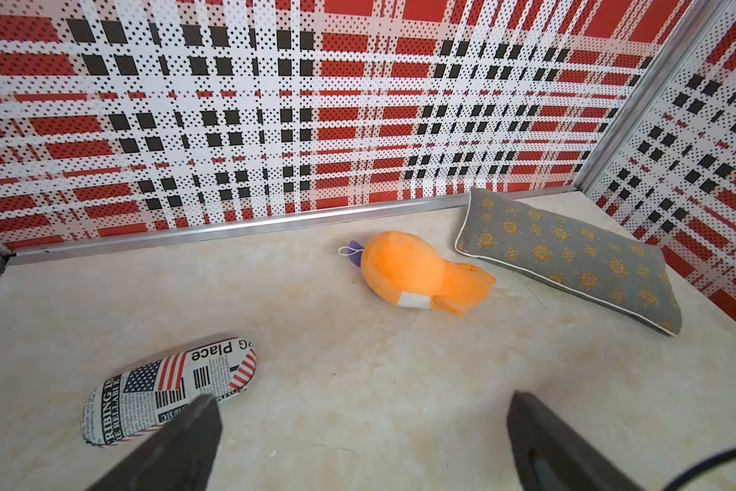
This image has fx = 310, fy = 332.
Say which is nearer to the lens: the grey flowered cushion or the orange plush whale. orange plush whale
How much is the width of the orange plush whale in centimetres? 8.2
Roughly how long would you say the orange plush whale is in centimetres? 18.2
